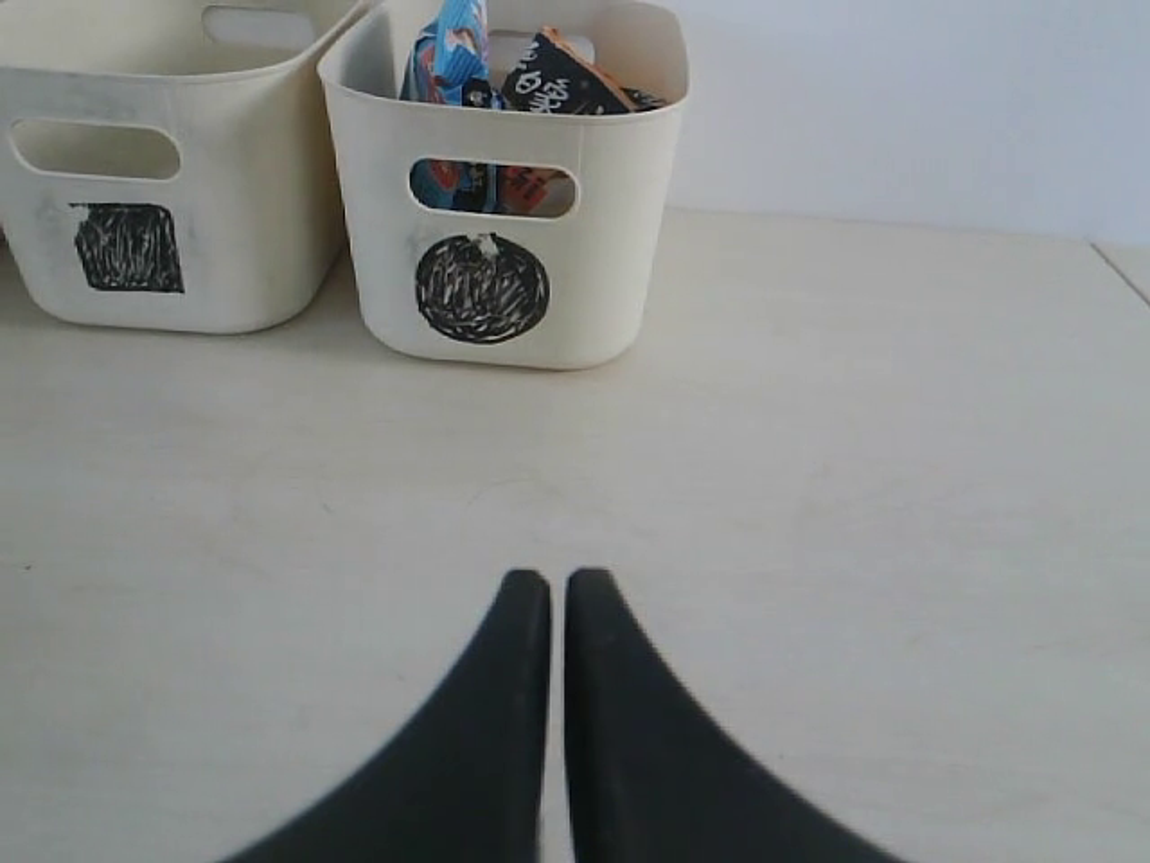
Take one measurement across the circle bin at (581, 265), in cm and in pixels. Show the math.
Physical size: about 15.7 cm
Opposite edges: (342, 184), (667, 184)
Apparent size = 667 - 342 = 325 px
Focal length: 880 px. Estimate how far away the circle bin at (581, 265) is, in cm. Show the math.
Depth = focal length * physical size / apparent size = 880 * 15.7 / 325 = 42.5 cm
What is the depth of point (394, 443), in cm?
42.2
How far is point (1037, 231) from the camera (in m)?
0.65
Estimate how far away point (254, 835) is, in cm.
26.9
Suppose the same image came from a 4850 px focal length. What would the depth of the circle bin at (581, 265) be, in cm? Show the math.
Depth = focal length * physical size / apparent size = 4850 * 15.7 / 325 = 234.3 cm
